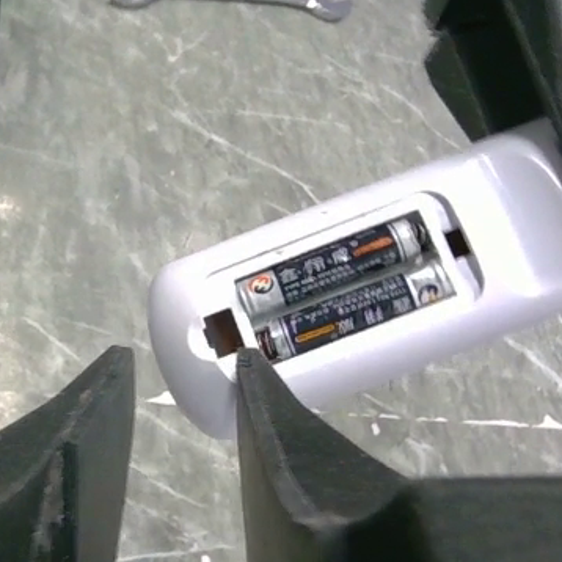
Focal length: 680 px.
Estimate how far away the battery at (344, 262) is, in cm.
15.2
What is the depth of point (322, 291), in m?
0.15
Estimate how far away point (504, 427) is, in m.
0.48
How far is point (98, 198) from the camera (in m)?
0.41
